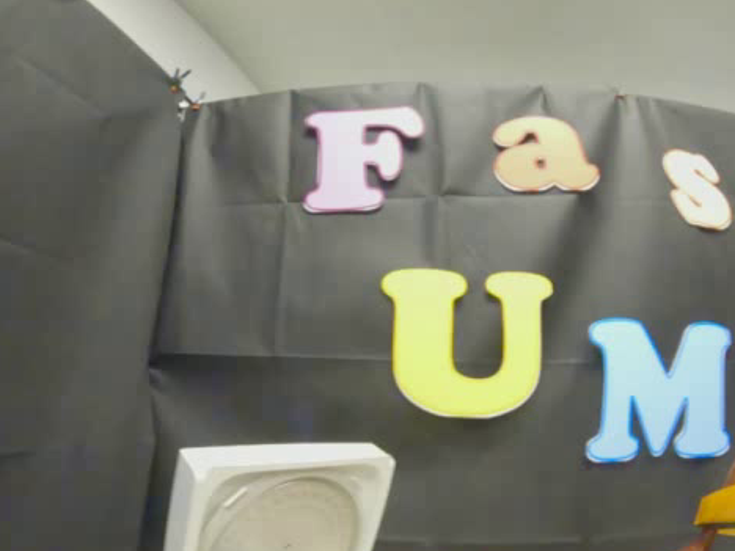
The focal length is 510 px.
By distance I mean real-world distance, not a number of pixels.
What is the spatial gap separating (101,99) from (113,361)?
72.3 cm

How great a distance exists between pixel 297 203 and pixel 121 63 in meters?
0.645

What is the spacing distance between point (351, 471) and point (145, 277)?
0.877 m

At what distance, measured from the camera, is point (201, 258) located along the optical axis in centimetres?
120.5

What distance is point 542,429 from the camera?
941 mm

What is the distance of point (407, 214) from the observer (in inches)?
45.93

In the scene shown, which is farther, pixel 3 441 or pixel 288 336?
pixel 288 336

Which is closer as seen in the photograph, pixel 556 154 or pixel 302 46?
pixel 556 154

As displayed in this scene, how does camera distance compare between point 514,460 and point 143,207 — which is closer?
point 514,460

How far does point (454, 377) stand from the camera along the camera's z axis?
0.990 metres

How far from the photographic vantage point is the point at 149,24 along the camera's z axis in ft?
7.382

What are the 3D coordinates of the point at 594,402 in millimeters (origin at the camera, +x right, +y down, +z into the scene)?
(489, 269, 947)

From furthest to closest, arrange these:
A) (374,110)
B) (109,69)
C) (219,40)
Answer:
1. (219,40)
2. (374,110)
3. (109,69)

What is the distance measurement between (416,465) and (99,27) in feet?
4.588

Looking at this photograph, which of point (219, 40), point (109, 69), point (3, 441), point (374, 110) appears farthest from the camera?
point (219, 40)

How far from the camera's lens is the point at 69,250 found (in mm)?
886

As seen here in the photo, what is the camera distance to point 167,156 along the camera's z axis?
131.3 centimetres

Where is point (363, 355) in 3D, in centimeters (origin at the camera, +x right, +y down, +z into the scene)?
(-0.6, 18.9, 104.1)

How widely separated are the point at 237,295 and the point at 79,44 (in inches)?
31.96

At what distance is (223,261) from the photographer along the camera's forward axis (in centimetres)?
118.9

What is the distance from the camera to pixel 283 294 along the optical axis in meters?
1.128

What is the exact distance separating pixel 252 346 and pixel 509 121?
924 millimetres

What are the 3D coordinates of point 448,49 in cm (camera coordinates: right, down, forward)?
(57.9, -159.6, 281.3)
